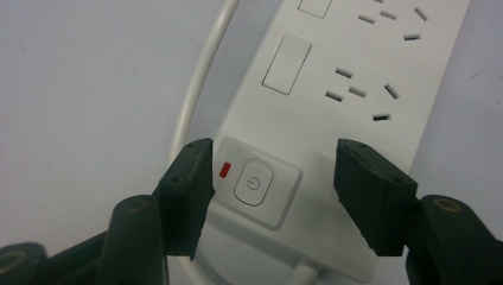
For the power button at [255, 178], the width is 0.5 inches.
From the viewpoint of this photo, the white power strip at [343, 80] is 4.7 inches away.
